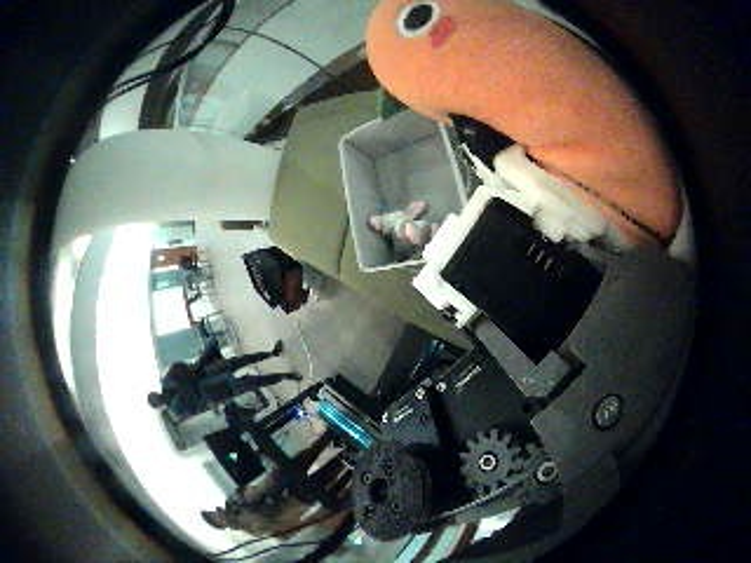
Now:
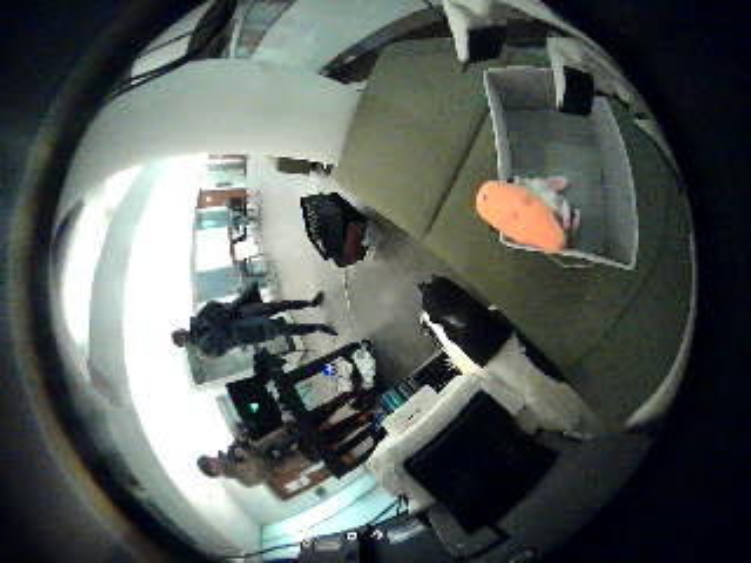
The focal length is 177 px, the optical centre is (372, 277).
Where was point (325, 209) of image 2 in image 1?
[265, 262]
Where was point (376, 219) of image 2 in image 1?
[314, 262]
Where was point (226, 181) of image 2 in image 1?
[176, 239]
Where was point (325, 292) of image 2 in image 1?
[283, 341]
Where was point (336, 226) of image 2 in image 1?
[276, 275]
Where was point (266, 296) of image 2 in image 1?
[228, 354]
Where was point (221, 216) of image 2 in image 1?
[174, 276]
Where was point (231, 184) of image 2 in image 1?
[181, 241]
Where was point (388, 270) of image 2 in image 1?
[334, 309]
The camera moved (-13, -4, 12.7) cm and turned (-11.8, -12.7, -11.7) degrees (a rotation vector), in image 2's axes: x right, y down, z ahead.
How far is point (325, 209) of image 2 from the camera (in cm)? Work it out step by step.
Match in image 1: (265, 262)
Lens distortion: too large to triangulate
Depth by eye ~ 90.6 cm
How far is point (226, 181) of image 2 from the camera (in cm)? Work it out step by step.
Match in image 1: (176, 239)
Lens distortion: too large to triangulate
Depth by eye ~ 507.9 cm
